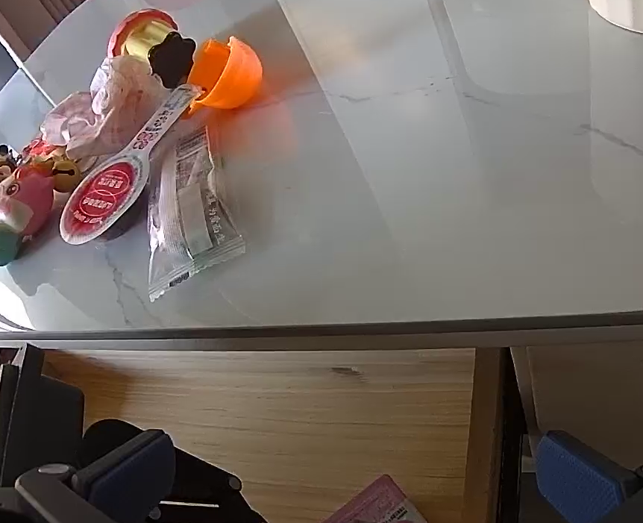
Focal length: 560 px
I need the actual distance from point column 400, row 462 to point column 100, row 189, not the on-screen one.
I'd say 231 mm.
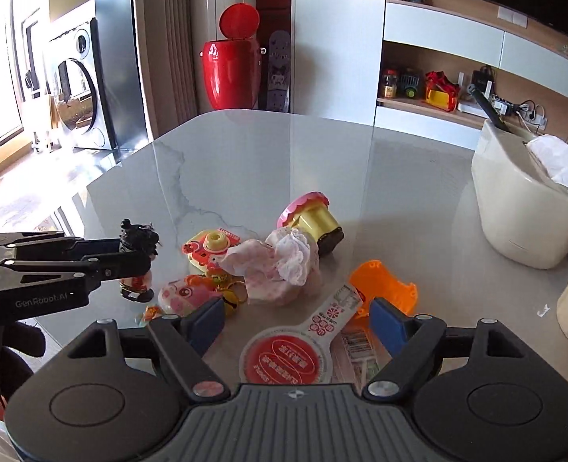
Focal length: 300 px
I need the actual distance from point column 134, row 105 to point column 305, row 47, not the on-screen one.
I'd say 889 mm.
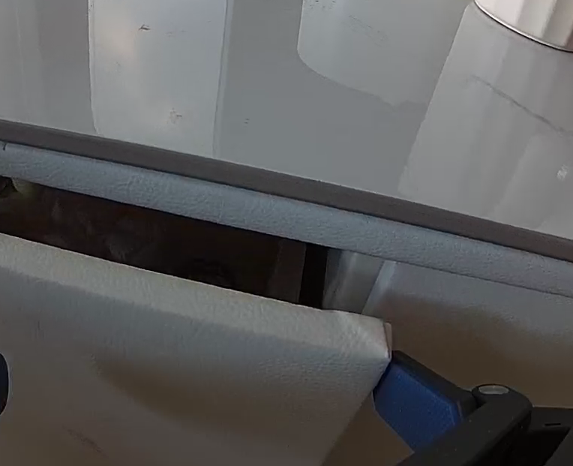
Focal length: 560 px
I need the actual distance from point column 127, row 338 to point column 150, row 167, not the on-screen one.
I'd say 48 mm.
